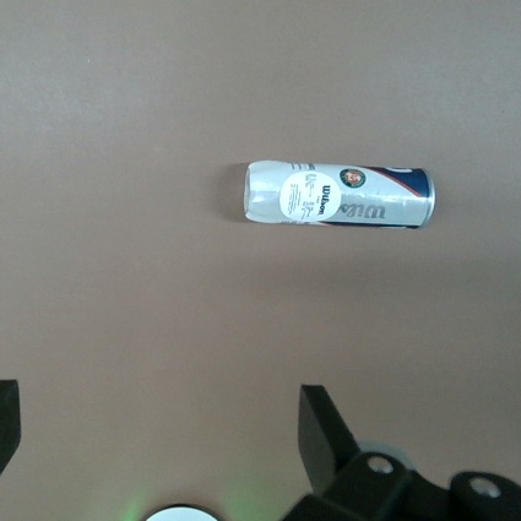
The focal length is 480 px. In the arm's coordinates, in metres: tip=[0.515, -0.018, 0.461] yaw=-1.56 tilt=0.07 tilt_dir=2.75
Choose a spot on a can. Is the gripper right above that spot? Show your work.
Can: pixel (291, 193)
Going straight down, the gripper lands at: (192, 224)
Offset right in the image ≈ 0.115 m
Offset up in the image ≈ 0.046 m
Image right, in the arm's axes = (cos(yaw), sin(yaw)) = (cos(-1.56), sin(-1.56)) = (0.011, -1.000)
Image up, in the arm's axes = (-sin(yaw), cos(yaw)) = (1.000, 0.011)
Move = offset right · image right + offset up · image up = 0.115 · (0.011, -1.000) + 0.046 · (1.000, 0.011) = (0.047, -0.114) m
Target = tip + move = (0.515, -0.018) + (0.047, -0.114) = (0.562, -0.132) m
Length of the move = √(0.047² + (-0.114)²) = 0.123 m
Lined up (within 0.02 m)? 0.123 ≥ 0.02, so no
